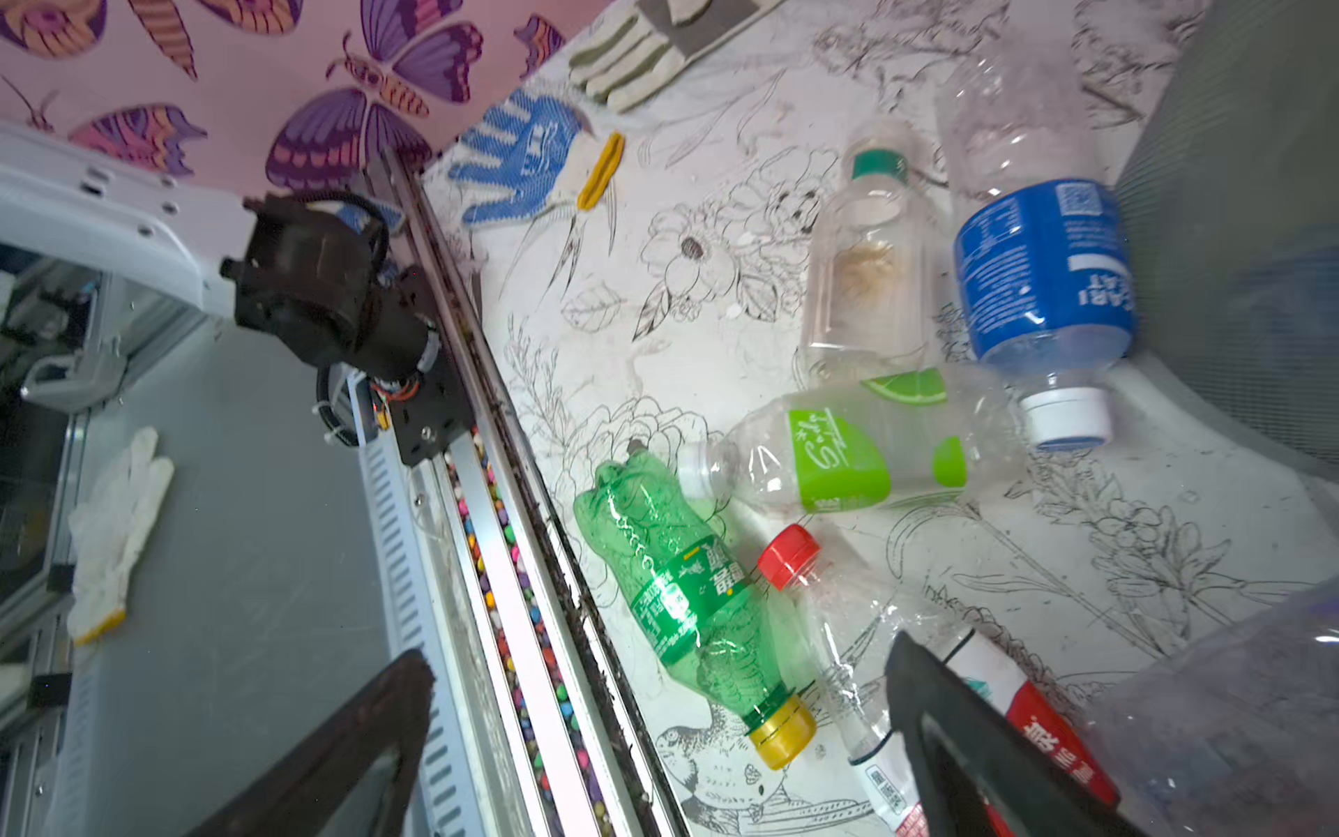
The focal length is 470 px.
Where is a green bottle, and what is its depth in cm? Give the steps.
Position in the image: (690, 597)
Edges: (651, 642), (747, 580)
Span in the image = √((747 − 651)² + (642 − 580)²) = 114 px
True span ≈ 5.6 cm
Distance = focal length × true span / span in the image = 470 × 5.6 / 114 = 23.1 cm
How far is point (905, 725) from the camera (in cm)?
9.1
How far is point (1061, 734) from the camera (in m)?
0.190
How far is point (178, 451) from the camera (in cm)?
53.3
